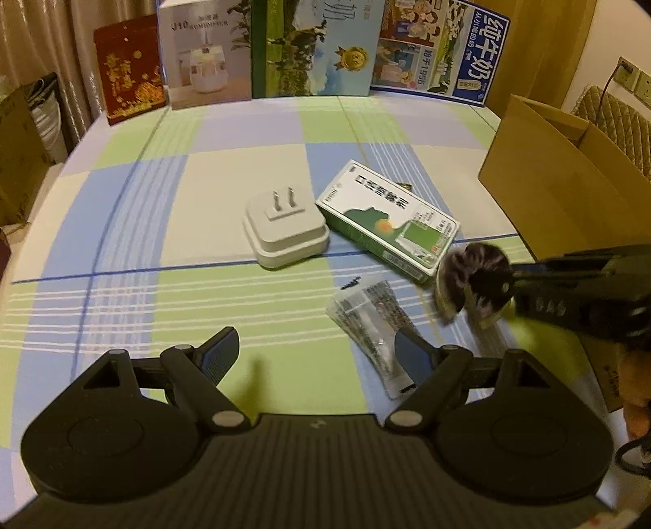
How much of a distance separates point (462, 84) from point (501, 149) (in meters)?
0.301

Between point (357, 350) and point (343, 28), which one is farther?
point (343, 28)

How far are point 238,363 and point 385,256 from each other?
140 millimetres

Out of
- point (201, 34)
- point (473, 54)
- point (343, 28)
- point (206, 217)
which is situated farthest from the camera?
point (473, 54)

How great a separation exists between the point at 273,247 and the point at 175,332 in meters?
0.099

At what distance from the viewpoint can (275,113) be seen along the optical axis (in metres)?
0.402

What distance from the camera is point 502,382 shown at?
0.070 meters

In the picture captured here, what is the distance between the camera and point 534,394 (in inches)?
2.28

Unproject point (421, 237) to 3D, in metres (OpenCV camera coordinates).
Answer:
(0.081, -0.016, 0.229)

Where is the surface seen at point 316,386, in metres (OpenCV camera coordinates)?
(-0.001, 0.084, 0.187)

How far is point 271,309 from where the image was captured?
22.0cm

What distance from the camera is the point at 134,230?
0.831 ft

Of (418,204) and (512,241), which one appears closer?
(418,204)

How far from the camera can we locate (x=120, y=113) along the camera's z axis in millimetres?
366

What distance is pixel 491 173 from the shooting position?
0.321m

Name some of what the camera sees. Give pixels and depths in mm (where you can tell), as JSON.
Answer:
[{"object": "green-and-white medicine box", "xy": [387, 220], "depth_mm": 237}, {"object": "scrunchie", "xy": [453, 283], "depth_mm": 202}, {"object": "clear printed sachet", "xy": [366, 313]}, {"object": "checked tablecloth", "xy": [163, 204], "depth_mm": 277}, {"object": "white plug adapter", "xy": [285, 232], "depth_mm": 230}]

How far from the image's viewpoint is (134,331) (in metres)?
0.196

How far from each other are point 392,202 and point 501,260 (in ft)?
0.326
